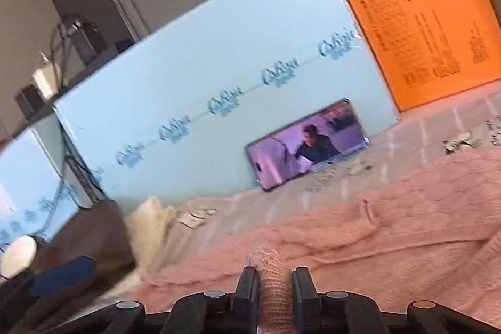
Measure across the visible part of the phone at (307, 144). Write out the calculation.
Physical span ≈ 15.9 cm
Endpoints: (253, 170), (358, 121)
Span in pixels = √((358 − 253)² + (170 − 121)²) = 116 px
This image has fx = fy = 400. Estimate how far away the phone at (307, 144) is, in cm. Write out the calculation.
Depth = focal length × physical span / span in pixels = 400 × 15.9 / 116 = 54.8 cm
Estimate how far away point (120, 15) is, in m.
3.860
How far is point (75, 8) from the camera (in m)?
3.240
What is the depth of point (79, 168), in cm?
65.7
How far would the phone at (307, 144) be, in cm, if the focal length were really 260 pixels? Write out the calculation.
Depth = focal length × physical span / span in pixels = 260 × 15.9 / 116 = 35.6 cm
